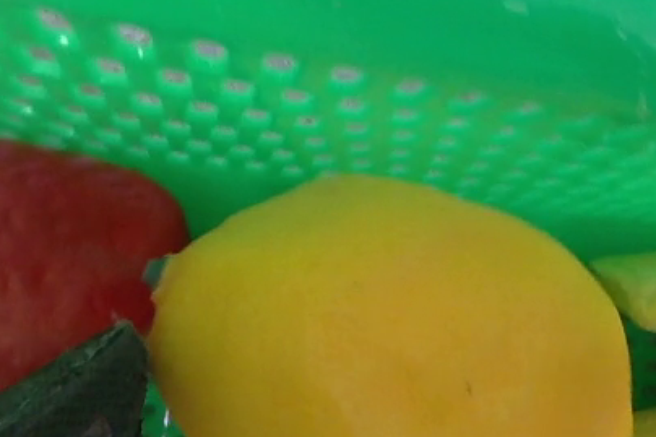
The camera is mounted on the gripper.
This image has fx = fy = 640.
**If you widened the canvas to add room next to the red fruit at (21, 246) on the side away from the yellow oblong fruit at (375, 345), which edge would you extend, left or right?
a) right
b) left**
b)

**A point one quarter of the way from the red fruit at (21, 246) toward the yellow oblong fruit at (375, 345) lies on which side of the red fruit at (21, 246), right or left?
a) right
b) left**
a)

